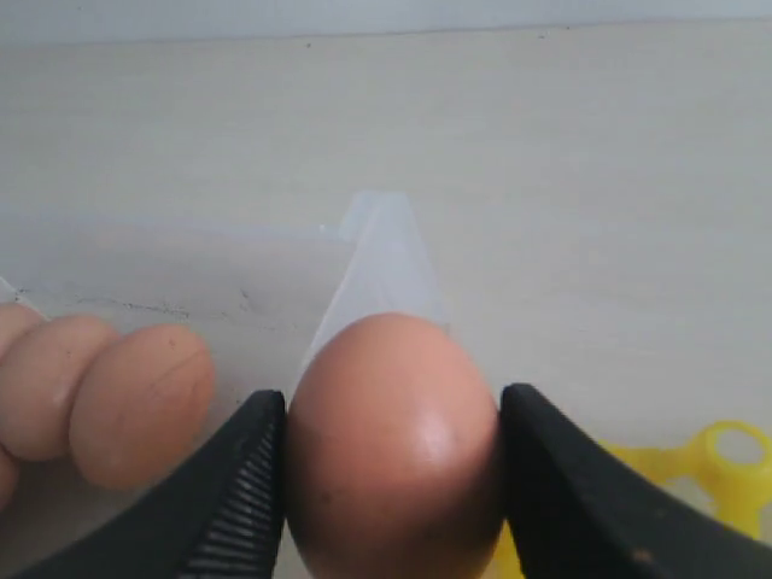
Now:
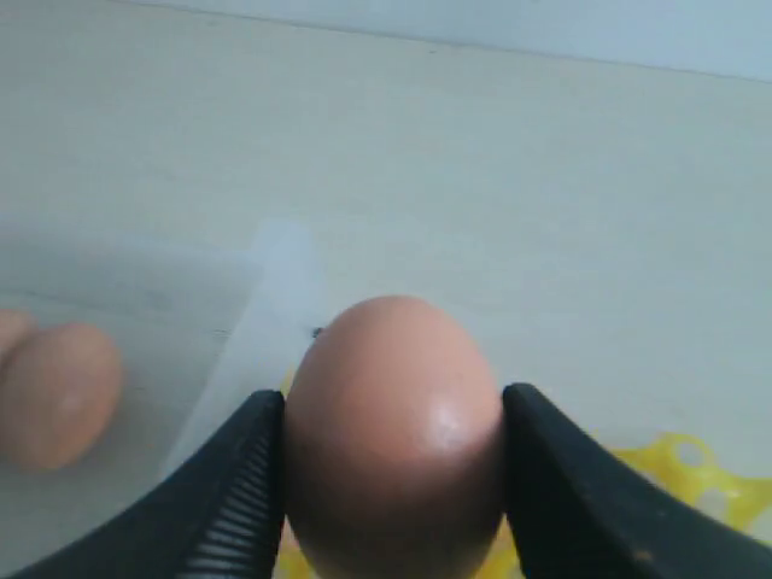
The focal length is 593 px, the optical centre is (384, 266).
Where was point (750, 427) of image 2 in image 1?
out of view
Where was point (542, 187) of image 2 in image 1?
[691, 165]
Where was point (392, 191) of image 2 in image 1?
[503, 186]
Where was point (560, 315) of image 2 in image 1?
[733, 312]
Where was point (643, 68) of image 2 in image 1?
out of view
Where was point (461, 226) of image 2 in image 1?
[589, 216]
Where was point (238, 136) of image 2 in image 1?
[334, 149]
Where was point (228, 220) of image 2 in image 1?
[322, 230]
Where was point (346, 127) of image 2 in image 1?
[448, 127]
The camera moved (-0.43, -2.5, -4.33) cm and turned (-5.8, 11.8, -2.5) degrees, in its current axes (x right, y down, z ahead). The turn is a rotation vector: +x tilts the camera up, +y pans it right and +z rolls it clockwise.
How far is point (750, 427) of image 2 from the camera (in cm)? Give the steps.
In image 1: out of view, so can't triangulate
Depth ≈ 24.7 cm
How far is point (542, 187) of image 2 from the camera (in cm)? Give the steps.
In image 1: (691, 165)
Lens distortion: small
Corrected for the turn = (691, 165) rotated by (5.8, -11.8, 2.5) degrees = (559, 123)
Shift in y = 123 - 187 = -64 px
Pixels from centre = 123 - 266 = -143 px
Depth = (focal length * move down - pixels from centre * move ahead) / shift = (593 * (-2.5) - (-143) * (-4.33)) / (-64) = (-1482.5 - 619.19) / (-64) = -2101.69 / (-64) = 32.8 cm
